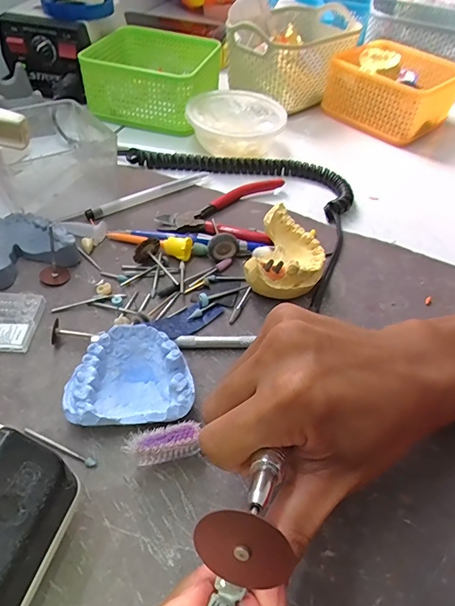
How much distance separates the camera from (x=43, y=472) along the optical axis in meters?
0.173

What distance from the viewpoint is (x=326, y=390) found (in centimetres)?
16.1

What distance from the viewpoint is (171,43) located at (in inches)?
21.30

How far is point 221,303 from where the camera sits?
1.023 feet

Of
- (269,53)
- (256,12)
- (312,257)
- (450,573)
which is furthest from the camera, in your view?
(256,12)

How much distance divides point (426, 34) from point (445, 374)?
1.854 feet

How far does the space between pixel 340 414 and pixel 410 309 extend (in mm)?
196

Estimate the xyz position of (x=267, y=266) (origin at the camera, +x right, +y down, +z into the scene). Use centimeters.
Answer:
(2.9, -2.6, 30.6)

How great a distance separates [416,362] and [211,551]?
0.425 ft

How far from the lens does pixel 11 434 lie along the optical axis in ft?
0.564

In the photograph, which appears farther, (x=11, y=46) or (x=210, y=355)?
(x=11, y=46)

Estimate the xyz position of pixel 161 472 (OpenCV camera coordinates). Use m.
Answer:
(-0.035, 0.091, 0.229)

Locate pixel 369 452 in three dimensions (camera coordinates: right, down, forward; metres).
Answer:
(0.059, 0.062, 0.175)

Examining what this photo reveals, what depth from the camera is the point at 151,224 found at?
37.1 cm

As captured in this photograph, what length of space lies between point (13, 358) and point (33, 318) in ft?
0.100

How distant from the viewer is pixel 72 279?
1.067ft

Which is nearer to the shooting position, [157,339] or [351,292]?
[157,339]

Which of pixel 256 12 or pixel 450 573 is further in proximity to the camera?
pixel 256 12

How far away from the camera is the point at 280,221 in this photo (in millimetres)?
335

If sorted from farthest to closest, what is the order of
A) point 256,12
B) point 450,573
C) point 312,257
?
point 256,12 > point 312,257 > point 450,573

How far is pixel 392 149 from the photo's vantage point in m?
0.510

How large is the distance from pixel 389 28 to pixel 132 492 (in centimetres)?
66.0

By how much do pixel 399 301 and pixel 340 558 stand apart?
195 millimetres
